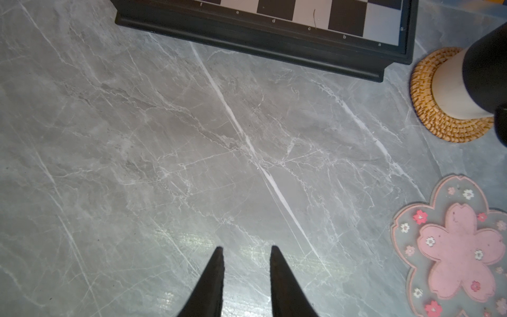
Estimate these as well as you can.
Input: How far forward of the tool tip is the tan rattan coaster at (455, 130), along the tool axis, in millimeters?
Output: 131 mm
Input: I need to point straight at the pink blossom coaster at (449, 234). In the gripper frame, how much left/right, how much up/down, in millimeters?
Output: 229 mm right, 76 mm down
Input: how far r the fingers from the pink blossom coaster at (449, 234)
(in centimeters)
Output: 25.3 cm
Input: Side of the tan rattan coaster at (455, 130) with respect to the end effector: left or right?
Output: Right
